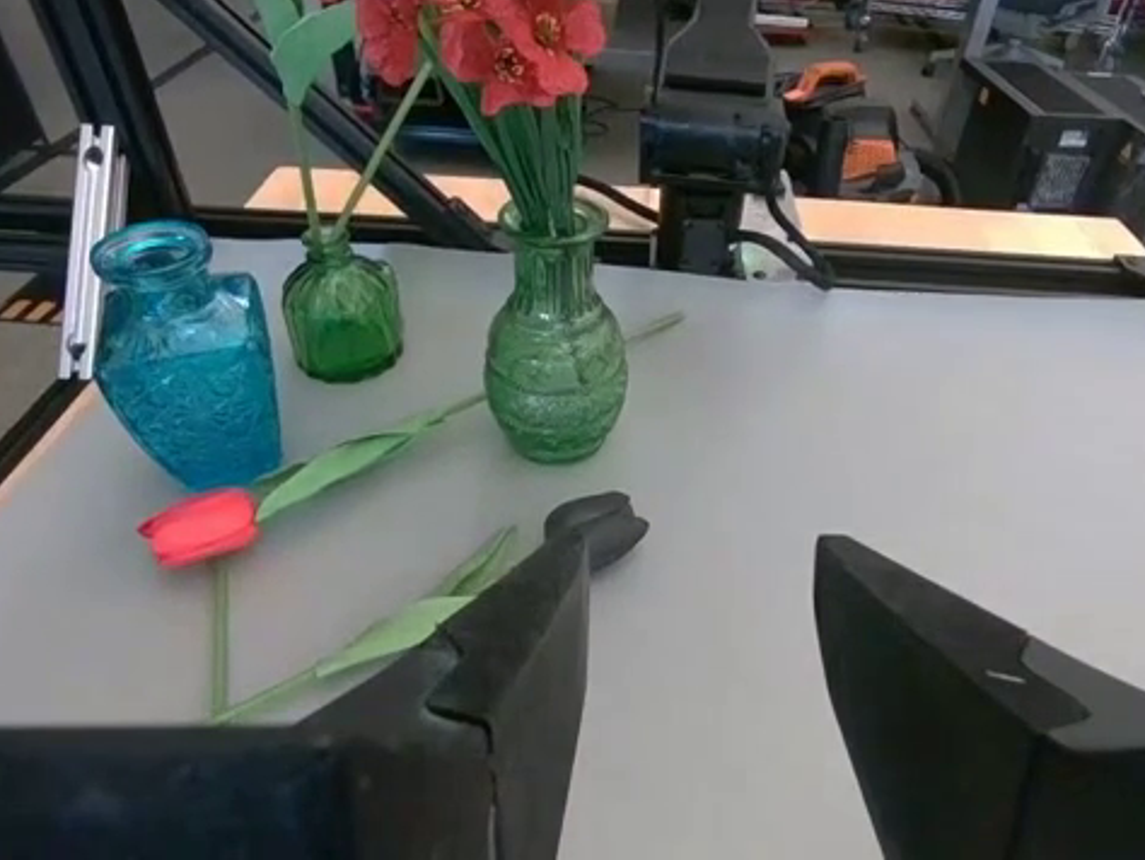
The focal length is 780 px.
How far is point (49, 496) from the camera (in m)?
0.38
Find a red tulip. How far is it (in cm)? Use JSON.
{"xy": [204, 530], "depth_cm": 33.7}
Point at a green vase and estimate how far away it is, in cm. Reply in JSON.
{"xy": [559, 341], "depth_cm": 38.2}
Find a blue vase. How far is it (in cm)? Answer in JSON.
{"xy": [182, 365], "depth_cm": 33.1}
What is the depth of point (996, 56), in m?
2.17
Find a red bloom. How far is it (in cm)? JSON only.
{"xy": [551, 25], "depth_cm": 24.9}
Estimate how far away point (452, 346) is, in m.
0.49
